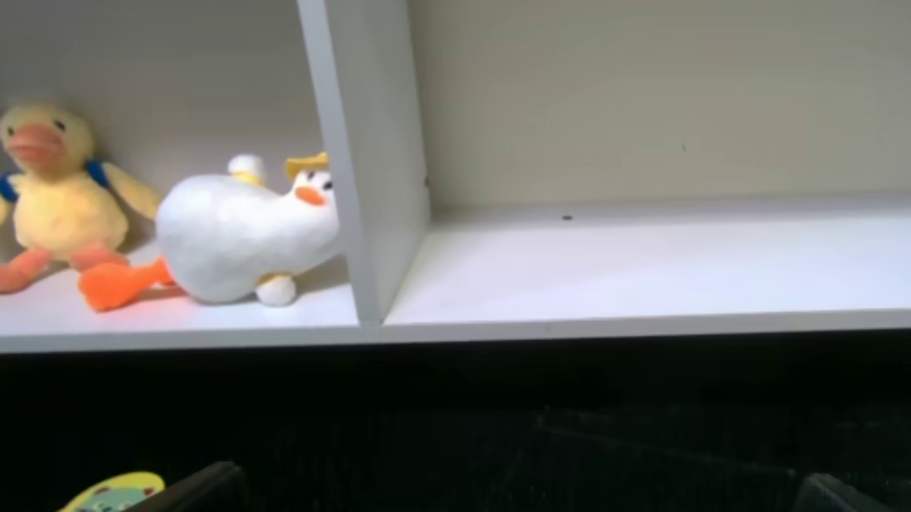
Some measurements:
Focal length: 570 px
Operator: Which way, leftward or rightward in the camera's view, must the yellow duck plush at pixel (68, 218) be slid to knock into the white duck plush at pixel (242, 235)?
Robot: rightward
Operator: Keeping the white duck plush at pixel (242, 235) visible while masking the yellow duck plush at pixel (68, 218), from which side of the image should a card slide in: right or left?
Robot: left
